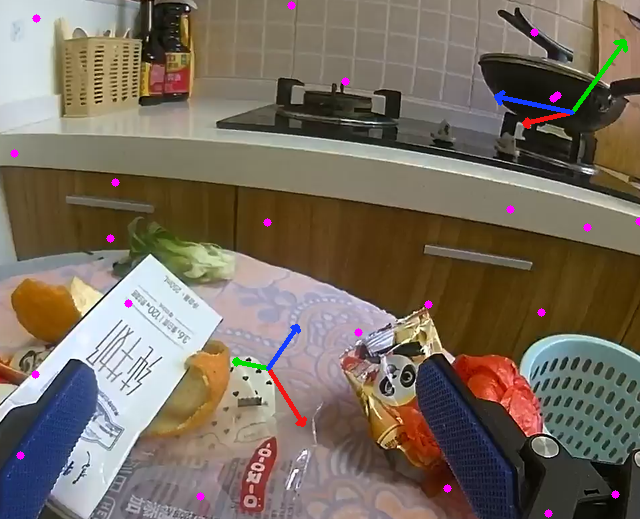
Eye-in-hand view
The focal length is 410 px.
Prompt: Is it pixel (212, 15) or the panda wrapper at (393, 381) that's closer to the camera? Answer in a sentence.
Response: Of pixel (212, 15) and the panda wrapper at (393, 381), the one in front from the camera's view is the panda wrapper at (393, 381).

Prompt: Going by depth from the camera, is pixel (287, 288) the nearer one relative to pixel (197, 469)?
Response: no

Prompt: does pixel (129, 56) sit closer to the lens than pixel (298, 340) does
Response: no

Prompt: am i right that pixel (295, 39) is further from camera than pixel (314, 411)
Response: yes

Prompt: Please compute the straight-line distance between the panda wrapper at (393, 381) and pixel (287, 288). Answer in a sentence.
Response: The 3D distance between the panda wrapper at (393, 381) and pixel (287, 288) comes to 6.4 inches.

